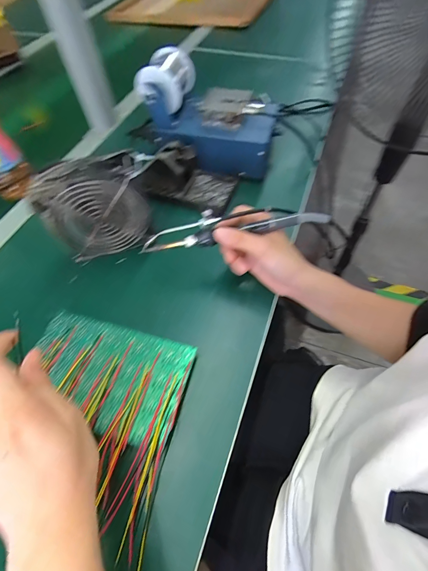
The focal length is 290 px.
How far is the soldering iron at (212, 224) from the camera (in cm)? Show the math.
Edges: (141, 250), (330, 215)
Actual size parallel to the image plane ≈ 21.6 cm
Size in the image = √((330 - 141)² + (250 - 215)²) = 192 px
Depth = focal length · actual size / size in the image = 290 · 21.6 / 192 = 32.6 cm
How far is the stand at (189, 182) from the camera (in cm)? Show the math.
Edges: (145, 170), (226, 210)
Actual size parallel to the image plane ≈ 13.4 cm
Size in the image = √((226 - 145)² + (210 - 170)²) = 90 px
Depth = focal length · actual size / size in the image = 290 · 13.4 / 90 = 43.2 cm
